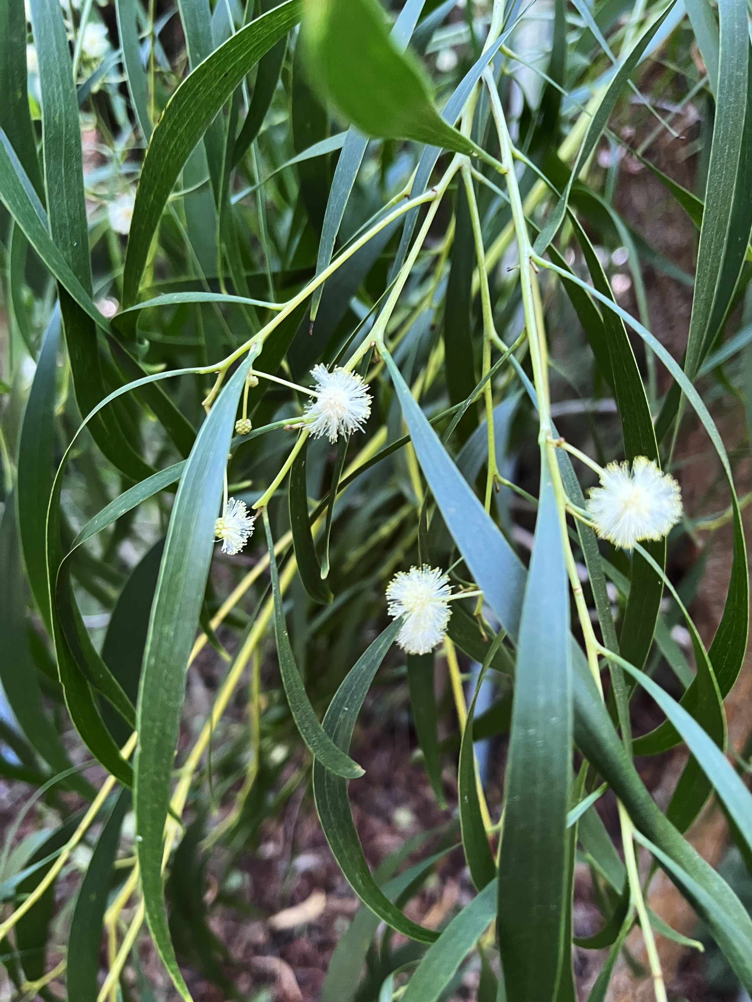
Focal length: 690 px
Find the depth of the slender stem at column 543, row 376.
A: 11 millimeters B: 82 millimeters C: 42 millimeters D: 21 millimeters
B: 82 millimeters
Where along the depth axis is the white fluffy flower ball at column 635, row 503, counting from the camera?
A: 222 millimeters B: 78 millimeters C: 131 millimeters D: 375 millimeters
B: 78 millimeters
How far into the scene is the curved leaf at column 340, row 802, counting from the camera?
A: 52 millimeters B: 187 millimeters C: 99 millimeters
C: 99 millimeters
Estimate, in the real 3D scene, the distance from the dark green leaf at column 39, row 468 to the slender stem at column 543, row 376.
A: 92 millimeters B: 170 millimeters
A: 92 millimeters
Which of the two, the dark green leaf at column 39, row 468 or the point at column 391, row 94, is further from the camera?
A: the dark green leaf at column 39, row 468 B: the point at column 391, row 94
A: the dark green leaf at column 39, row 468
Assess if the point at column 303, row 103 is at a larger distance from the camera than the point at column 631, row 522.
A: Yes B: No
A: Yes
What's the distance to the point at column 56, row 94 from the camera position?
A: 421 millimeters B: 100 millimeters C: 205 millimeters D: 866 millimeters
B: 100 millimeters
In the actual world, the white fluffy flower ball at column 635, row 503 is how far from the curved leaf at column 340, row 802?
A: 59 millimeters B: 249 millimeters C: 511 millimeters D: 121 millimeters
A: 59 millimeters
